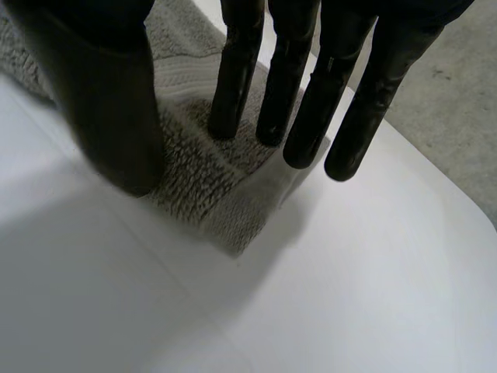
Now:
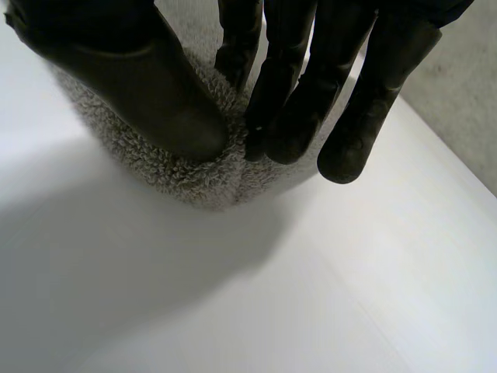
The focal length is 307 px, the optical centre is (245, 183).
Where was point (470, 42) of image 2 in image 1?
out of view
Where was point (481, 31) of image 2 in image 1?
out of view
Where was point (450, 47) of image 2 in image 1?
out of view
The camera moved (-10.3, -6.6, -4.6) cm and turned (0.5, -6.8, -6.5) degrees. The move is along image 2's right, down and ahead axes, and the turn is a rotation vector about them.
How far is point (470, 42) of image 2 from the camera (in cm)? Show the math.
Match in image 1: out of view, so can't triangulate
Depth by eye ≈ 52.3 cm
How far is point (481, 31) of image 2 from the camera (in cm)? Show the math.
Match in image 1: out of view, so can't triangulate
Depth by eye ≈ 51.1 cm
